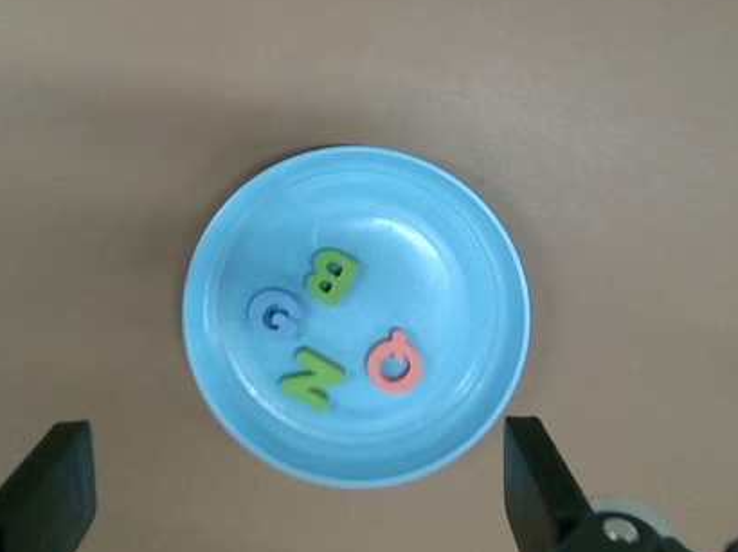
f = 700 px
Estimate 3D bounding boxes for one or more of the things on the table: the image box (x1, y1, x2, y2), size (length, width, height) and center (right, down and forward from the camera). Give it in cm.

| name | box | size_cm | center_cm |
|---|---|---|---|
| blue plate | [184, 147, 531, 487] | [19.3, 19.3, 2.1] | [-0.9, 2.3, 41.7] |

